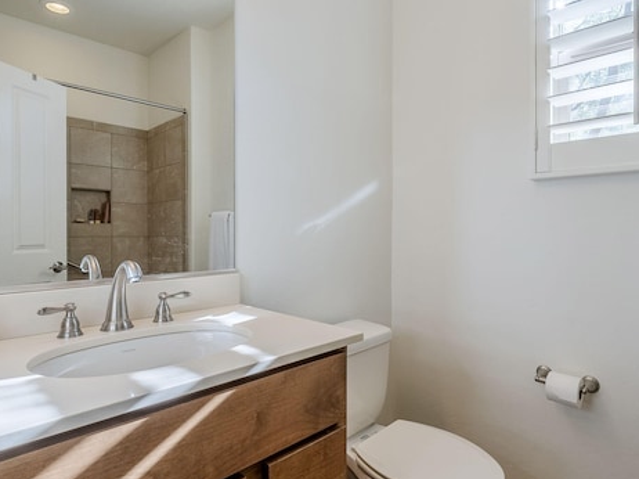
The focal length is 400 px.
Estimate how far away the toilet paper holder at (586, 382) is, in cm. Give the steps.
Endpoints: (535, 374), (599, 389)
Physical span ≈ 21.1 cm
Span in the image = √((599 − 535)² + (389 − 374)²) = 66 px
Distance from the camera = focal length × physical span ÷ span in the image = 400 × 21.1 ÷ 66 = 127.9 cm
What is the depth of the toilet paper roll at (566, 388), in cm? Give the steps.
Endpoints: (544, 387), (583, 396)
Physical span ≈ 12.8 cm
Span in the image = √((583 − 544)² + (396 − 387)²) = 40 px
Distance from the camera = focal length × physical span ÷ span in the image = 400 × 12.8 ÷ 40 = 128.0 cm
